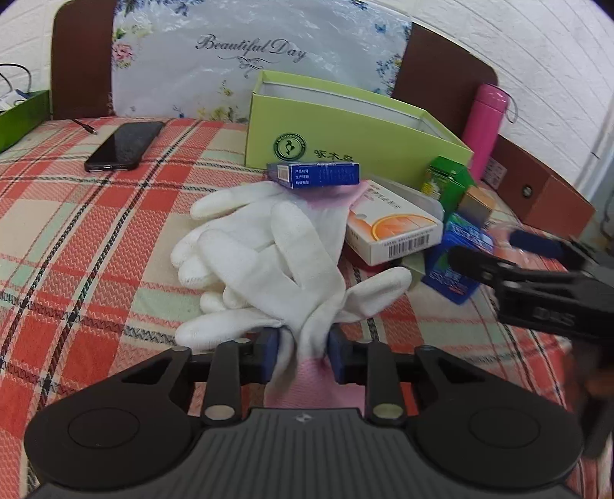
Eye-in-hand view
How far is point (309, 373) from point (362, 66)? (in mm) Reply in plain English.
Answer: Approximately 444 millimeters.
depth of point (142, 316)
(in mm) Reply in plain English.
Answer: I'd say 155 millimeters.
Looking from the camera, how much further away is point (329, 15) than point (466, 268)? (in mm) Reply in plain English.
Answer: Roughly 152 millimeters.
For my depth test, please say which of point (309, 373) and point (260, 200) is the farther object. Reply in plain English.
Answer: Point (260, 200) sits farther back.
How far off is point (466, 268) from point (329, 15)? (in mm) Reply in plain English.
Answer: 407 millimeters or so.
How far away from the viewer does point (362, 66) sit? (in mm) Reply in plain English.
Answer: Somewhere near 370 millimeters.
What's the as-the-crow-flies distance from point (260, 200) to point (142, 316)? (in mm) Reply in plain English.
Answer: It's about 117 millimeters.
